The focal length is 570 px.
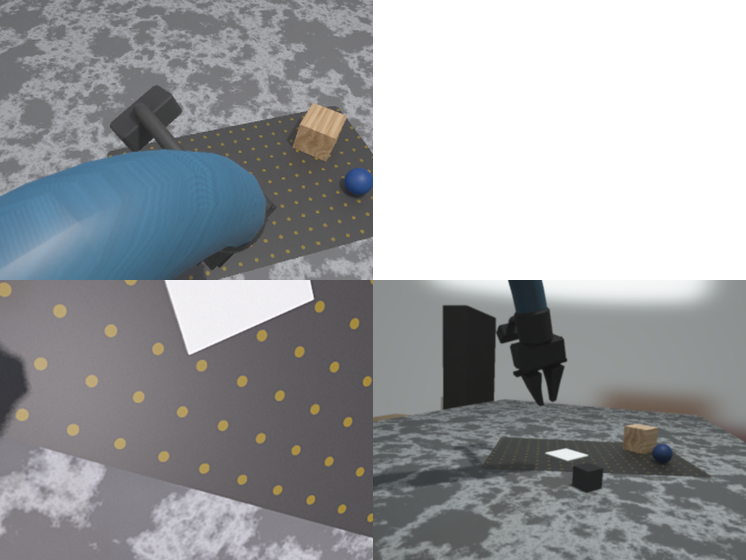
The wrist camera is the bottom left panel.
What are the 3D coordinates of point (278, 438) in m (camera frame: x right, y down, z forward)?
(0.046, 0.009, 0.283)

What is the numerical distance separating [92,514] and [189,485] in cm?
4.9

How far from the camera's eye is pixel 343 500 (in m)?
0.312

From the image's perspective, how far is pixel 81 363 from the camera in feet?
0.767

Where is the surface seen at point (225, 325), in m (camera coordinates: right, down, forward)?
(0.017, -0.041, 0.251)

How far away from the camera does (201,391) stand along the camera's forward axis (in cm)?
25.9

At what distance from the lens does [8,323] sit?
0.218m

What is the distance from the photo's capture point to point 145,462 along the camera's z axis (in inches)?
10.20

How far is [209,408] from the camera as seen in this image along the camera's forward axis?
0.864 feet

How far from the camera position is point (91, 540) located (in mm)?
261

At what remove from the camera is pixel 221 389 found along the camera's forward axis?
10.35 inches

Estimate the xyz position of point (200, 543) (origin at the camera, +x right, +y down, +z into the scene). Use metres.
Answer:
(0.007, 0.062, 0.286)

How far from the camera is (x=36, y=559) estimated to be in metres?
0.254
